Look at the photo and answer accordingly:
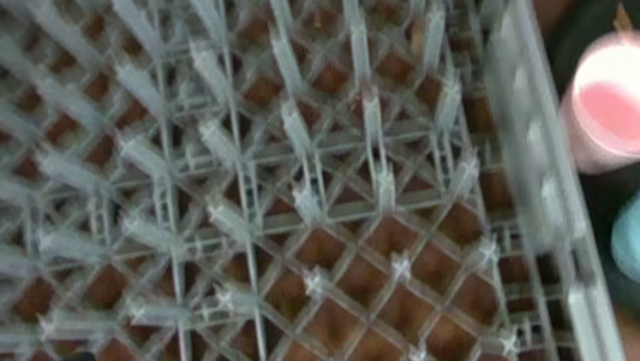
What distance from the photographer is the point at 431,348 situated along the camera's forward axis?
15.57 inches

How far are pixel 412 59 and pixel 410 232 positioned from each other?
141mm

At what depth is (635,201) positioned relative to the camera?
358mm

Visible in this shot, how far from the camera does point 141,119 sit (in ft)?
1.517

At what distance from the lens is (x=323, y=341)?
1.338 feet

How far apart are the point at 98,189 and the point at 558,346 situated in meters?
0.359

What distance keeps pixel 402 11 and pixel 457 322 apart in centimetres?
25.2

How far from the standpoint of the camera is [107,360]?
1.367 ft

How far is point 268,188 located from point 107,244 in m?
0.126

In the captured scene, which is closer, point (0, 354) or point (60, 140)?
point (0, 354)

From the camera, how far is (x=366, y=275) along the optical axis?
16.27 inches

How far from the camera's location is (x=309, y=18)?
46.5cm

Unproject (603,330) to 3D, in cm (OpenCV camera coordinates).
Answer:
(15.9, 8.5, 29.7)

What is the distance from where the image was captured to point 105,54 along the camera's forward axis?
47.6cm

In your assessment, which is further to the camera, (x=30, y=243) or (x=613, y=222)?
(x=30, y=243)

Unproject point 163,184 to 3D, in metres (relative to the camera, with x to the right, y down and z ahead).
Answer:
(-0.118, 0.003, 0.441)

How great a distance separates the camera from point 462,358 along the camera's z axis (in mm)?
390

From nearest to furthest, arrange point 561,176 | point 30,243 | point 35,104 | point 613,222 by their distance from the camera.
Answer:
point 561,176
point 613,222
point 30,243
point 35,104

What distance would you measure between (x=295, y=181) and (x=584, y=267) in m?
0.217

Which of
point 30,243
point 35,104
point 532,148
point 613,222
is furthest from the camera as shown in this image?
point 35,104

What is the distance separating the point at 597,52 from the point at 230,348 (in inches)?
12.72

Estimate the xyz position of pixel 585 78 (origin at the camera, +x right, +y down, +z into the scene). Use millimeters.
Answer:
(175, -67, 349)
